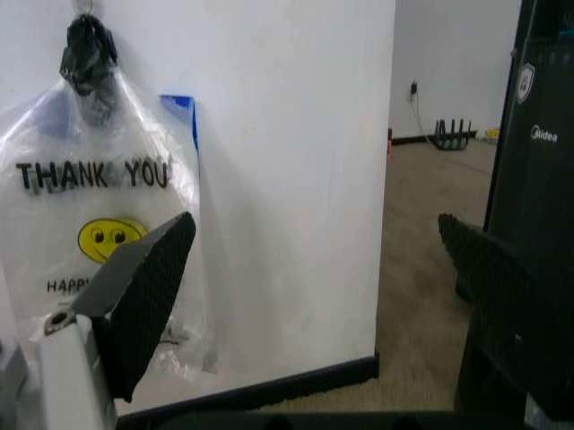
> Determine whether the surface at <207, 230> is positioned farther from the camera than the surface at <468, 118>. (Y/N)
N
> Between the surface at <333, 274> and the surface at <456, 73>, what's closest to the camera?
The surface at <333, 274>
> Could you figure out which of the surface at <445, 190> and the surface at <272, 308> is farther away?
The surface at <445, 190>
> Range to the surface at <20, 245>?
~18.0 inches
